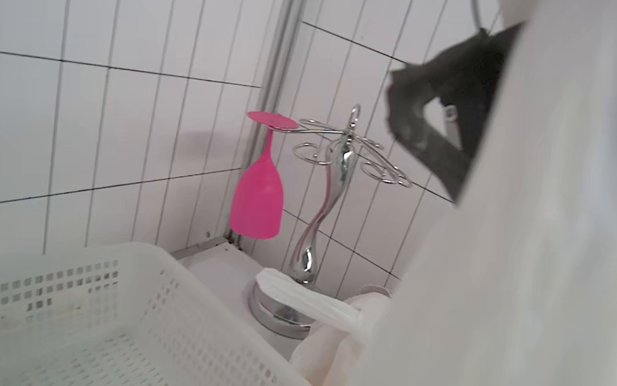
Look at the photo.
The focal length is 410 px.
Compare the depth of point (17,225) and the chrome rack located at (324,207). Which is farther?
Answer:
chrome rack located at (324,207)
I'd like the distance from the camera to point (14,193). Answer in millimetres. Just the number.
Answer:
495
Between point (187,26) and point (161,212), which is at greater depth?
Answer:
point (161,212)
